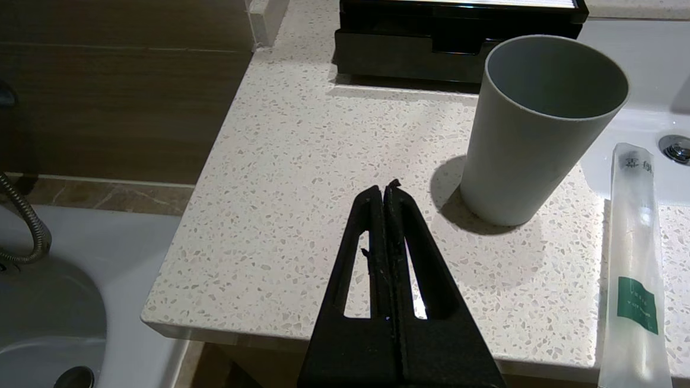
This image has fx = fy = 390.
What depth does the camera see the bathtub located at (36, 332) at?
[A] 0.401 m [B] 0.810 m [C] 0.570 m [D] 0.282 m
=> [C]
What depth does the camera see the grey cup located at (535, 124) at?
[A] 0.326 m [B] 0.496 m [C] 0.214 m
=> [C]
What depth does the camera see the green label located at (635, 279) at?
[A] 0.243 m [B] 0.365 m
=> [A]
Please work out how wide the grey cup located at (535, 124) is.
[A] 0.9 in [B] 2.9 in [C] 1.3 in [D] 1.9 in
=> [B]
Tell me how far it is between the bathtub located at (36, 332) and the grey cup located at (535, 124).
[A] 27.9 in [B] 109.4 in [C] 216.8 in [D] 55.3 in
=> [A]
